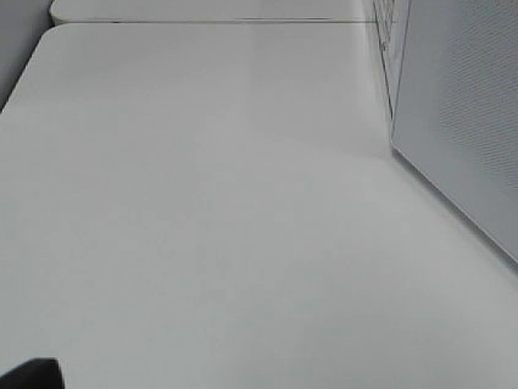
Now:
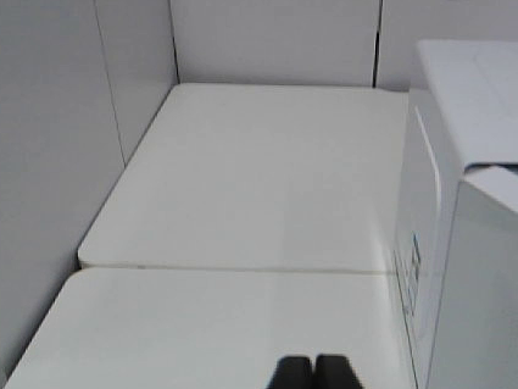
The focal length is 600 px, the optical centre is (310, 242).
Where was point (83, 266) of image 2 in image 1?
[57, 22]
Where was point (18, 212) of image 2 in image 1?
out of view
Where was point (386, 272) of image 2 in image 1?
[365, 21]
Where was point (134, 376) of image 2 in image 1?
[120, 111]
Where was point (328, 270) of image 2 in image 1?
[306, 20]
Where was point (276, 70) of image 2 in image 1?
out of view
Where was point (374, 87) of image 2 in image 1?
out of view
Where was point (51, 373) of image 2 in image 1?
[39, 110]
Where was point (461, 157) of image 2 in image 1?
out of view
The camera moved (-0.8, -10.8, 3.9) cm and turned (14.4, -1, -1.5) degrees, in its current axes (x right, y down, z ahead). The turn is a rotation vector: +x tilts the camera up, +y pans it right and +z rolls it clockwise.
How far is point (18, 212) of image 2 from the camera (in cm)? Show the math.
Match in image 1: out of view, so can't triangulate
Depth by eye ≈ 60.4 cm
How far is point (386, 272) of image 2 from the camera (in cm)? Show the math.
Match in image 1: (365, 21)
Lens distortion: small
Corrected for the turn = (365, 21) rotated by (-14.4, 1, 1.5) degrees = (376, 182)
Disparity in y = 182 − 272 = -90 px
Pixels from centre = 182 − 242 = -60 px
Depth = (focal length × move down − pixels from centre × move ahead) / disparity = (600 × (-10.8) − (-60) × 3.9) / (-90) = (-6480 − (-234)) / (-90) = -6246 / (-90) = 69.4 cm
